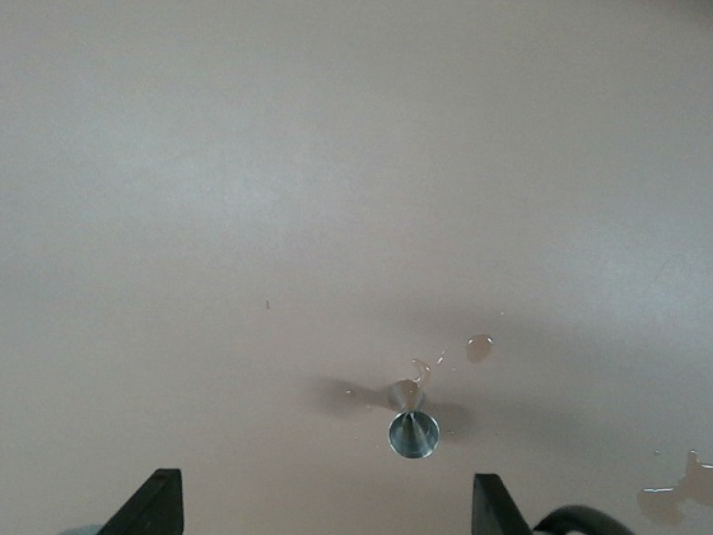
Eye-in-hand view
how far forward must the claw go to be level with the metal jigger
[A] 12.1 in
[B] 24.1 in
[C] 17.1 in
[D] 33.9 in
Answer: A
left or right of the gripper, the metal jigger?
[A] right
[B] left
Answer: A
